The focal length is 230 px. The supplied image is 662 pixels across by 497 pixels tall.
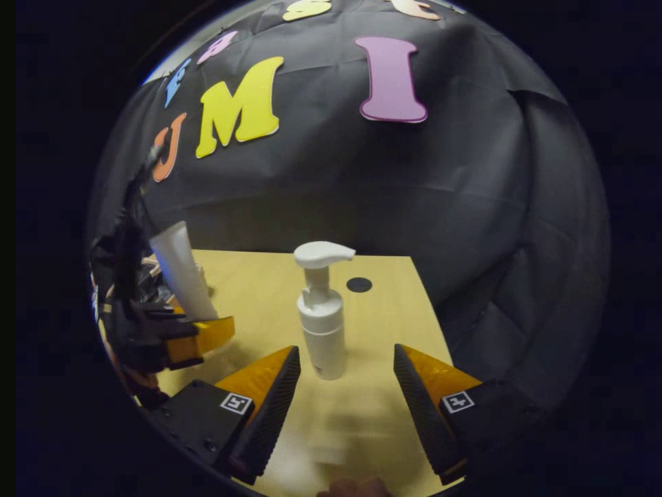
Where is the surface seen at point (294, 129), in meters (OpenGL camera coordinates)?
(-0.106, 0.379, -0.546)

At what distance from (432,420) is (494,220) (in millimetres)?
724

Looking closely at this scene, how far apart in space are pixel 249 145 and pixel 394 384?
72.3cm

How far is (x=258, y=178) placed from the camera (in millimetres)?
620

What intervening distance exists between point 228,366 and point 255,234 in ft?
1.65

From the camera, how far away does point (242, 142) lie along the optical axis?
0.57 meters

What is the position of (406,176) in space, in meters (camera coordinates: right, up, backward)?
(0.202, 0.228, -0.568)

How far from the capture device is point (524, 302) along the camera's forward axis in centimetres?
52.8

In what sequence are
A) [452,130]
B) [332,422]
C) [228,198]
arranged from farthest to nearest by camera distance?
[228,198]
[452,130]
[332,422]

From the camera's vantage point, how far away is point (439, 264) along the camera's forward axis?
0.67 metres

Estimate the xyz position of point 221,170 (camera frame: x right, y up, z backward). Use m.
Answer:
(-0.345, 0.285, -0.619)

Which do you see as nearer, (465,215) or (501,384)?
(501,384)

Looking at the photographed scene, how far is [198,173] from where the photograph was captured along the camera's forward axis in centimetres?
62.1

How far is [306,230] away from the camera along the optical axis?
67.6 centimetres

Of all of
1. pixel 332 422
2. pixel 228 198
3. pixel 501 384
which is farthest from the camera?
pixel 228 198

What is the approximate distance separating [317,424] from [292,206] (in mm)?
601

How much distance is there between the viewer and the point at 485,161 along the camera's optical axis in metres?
0.50

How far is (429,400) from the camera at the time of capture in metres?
0.07

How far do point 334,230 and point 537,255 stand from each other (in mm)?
664

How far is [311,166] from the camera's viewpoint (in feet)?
1.94

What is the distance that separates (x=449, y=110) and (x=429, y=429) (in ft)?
2.36

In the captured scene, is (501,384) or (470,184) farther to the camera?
(470,184)
